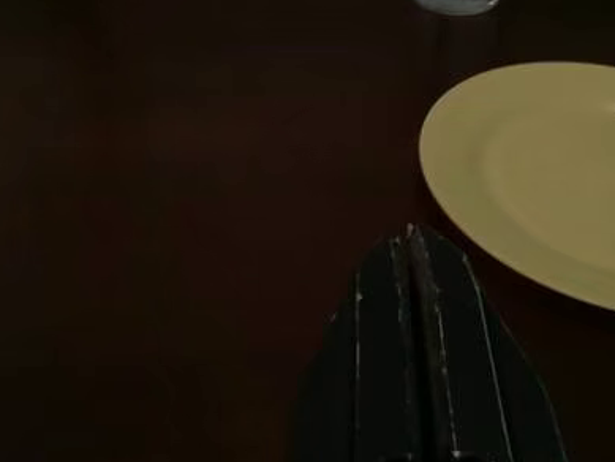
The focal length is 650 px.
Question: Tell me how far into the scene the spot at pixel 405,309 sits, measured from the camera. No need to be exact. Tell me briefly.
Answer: About 86 mm.

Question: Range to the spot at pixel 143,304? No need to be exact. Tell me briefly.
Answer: The depth is 278 mm.

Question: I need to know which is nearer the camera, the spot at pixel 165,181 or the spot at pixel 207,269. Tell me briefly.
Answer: The spot at pixel 207,269, it seems.

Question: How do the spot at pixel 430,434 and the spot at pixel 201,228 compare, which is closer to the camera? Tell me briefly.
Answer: It looks like the spot at pixel 430,434 is nearer.

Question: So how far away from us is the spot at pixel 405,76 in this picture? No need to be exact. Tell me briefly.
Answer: Estimated at 412 mm.

